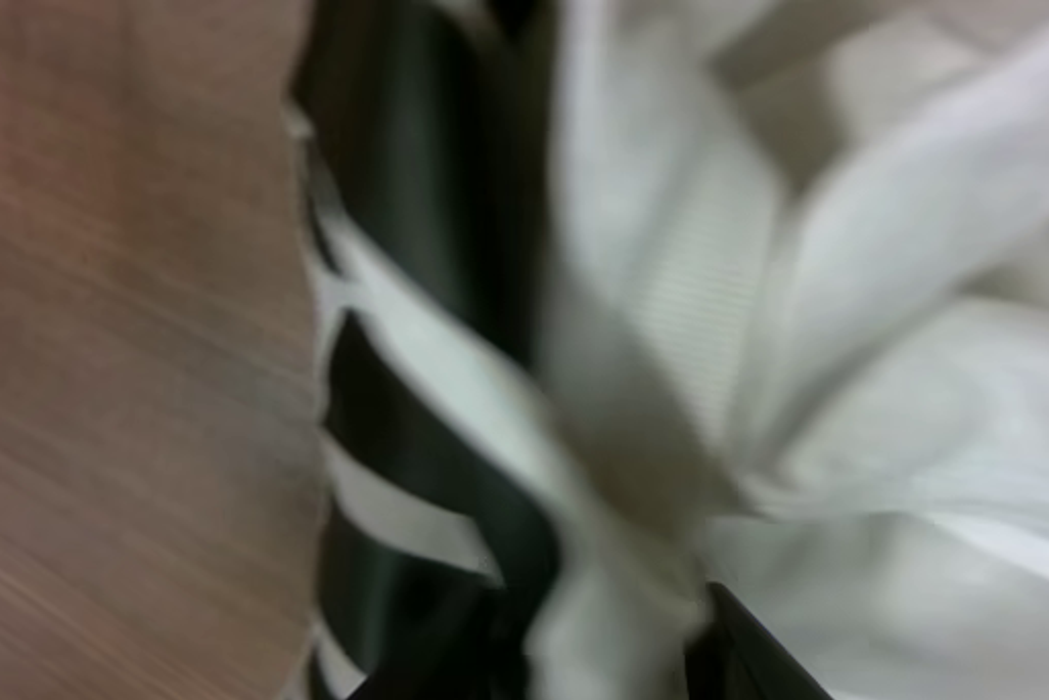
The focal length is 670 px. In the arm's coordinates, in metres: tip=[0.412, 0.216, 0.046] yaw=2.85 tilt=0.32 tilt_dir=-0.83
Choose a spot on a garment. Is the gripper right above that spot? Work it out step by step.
Garment: pixel (786, 267)
Going straight down, the gripper lands at: (658, 489)
Error right in the image ≈ 0.021 m
Error up in the image ≈ 0.045 m
Image right, in the arm's axes = (cos(yaw), sin(yaw)) = (cos(2.85), sin(2.85)) = (-0.958, 0.287)
Image up, in the arm's axes = (-sin(yaw), cos(yaw)) = (-0.287, -0.958)
Move = error right × image right + error up × image up = 0.021 × (-0.958, 0.287) + 0.045 × (-0.287, -0.958) = (-0.033, -0.037) m
Goal = tip + move = (0.412, 0.216) + (-0.033, -0.037) = (0.379, 0.179) m
Distance to move = √((-0.033)² + (-0.037)²) = 0.050 m
Lined up (within 0.02 m)? 0.050 ≥ 0.02, so no
